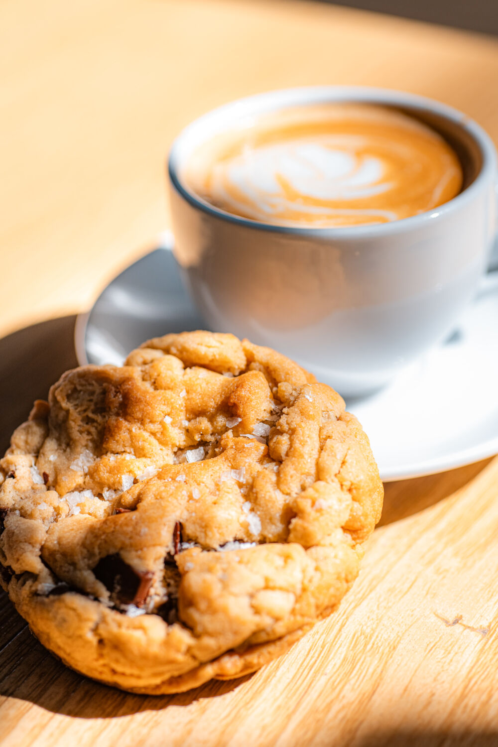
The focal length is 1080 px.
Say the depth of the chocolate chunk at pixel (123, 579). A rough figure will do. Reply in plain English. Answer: The chocolate chunk at pixel (123, 579) is at a depth of 23 centimetres.
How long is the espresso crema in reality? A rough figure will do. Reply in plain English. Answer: Judging from the image, the espresso crema is about 9 centimetres long.
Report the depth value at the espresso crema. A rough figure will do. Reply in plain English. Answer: The espresso crema is at a depth of 33 centimetres.
